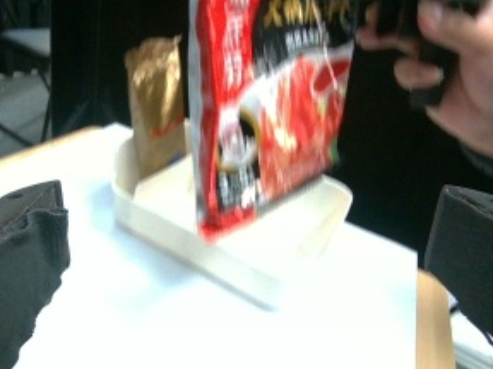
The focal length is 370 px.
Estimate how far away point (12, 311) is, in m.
0.067
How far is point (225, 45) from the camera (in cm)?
21.2
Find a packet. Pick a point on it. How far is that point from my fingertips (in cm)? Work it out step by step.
Where the fingertips would meet: pixel (244, 209), depth ≈ 11.4 cm
Packet: pixel (149, 60), depth ≈ 37.6 cm
Ahead = object depth - fingertip depth = 37.6 - 11.4 = 26.2 cm
Right of the fingertips ≈ -7.3 cm
Down from the fingertips ≈ -13.4 cm
Total distance = √(ahead² + right² + down²) = √(26.2² + (-7.3)² + (-13.4)²) = 30.3 cm
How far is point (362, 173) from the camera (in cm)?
65.4
